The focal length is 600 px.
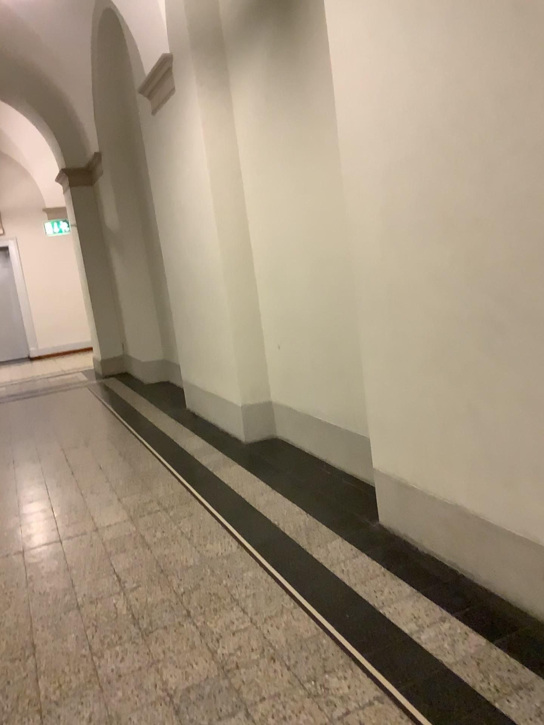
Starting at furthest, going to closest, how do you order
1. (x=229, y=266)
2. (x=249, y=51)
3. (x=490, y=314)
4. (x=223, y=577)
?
1. (x=229, y=266)
2. (x=249, y=51)
3. (x=223, y=577)
4. (x=490, y=314)

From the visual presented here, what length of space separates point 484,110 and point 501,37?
0.70ft

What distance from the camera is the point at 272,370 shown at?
4641 millimetres

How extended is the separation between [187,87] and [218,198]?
83cm

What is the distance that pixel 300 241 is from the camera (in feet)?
12.6

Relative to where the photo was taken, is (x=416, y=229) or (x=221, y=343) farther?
(x=221, y=343)

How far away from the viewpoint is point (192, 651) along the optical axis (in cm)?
225

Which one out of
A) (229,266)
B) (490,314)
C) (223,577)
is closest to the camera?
(490,314)

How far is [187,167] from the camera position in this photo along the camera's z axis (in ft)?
15.5

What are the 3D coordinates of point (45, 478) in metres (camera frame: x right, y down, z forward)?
(-1.67, 0.92, 4.47)

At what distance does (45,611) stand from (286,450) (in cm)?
217

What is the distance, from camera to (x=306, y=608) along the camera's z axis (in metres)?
2.42

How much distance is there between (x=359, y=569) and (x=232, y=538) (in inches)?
29.7

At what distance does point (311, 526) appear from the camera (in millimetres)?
3137

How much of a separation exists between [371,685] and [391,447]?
114 cm

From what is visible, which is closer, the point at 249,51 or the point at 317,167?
the point at 317,167

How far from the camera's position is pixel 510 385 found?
2104 mm

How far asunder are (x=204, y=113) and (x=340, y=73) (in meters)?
2.00

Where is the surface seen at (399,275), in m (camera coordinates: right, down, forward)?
(0.55, -0.34, 2.57)

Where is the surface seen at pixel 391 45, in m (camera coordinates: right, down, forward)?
(0.47, -1.20, 2.34)

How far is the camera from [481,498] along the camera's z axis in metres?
2.34

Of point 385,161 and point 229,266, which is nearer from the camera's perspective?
point 385,161

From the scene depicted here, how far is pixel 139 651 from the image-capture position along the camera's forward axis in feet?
7.50
